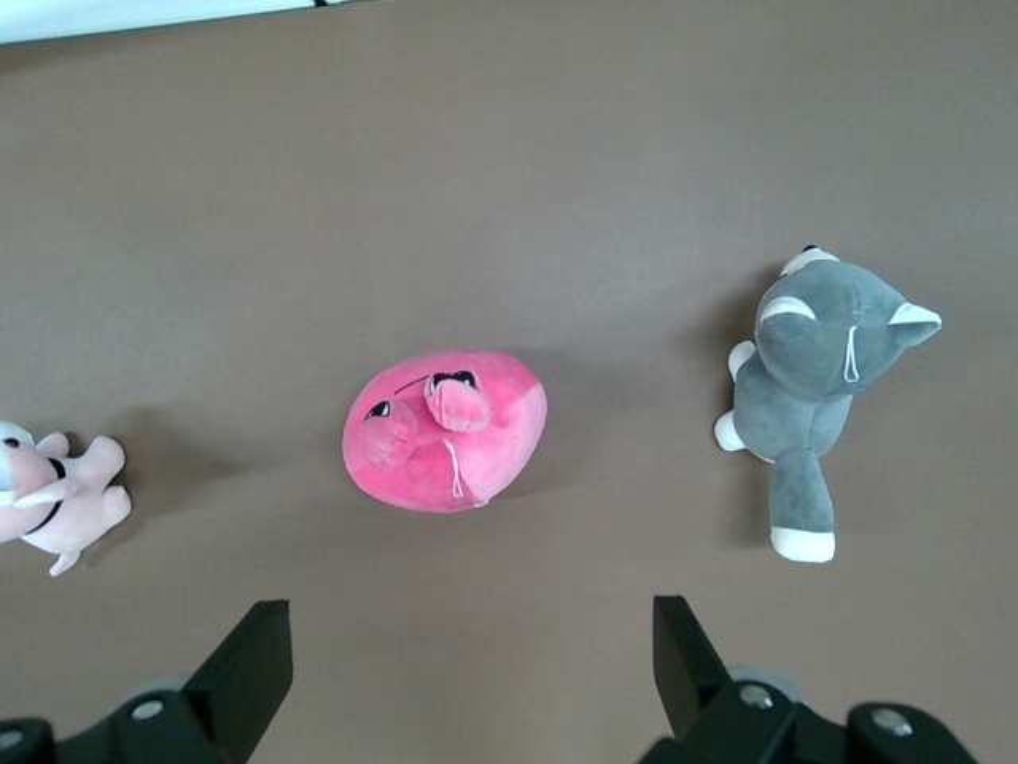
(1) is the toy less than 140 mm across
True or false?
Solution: False
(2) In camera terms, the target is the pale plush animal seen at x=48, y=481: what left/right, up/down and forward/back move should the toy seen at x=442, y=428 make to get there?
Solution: Left: 364 mm / down: 53 mm / forward: 69 mm
